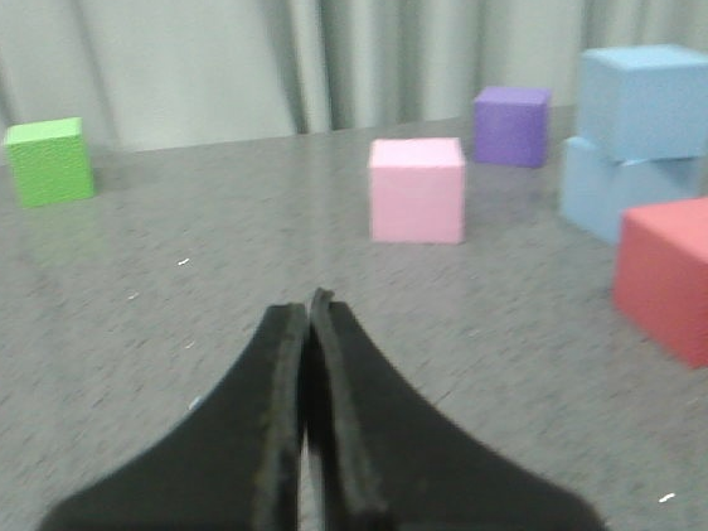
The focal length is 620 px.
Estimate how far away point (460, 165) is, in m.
0.411
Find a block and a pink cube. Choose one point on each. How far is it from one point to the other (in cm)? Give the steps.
Block: at (641, 109), depth ≈ 37.8 cm
Pink cube: at (415, 174), depth ≈ 41.9 cm
Offset in the image plane ≈ 13.5 cm
Depth offset = 41.9 - 37.8 = 4.1 cm
Total distance = √(offset in the image plane² + depth offset²) = √(13.5² + 4.1²) = 14.1 cm
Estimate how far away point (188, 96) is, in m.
0.679
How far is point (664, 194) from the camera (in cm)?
40.6
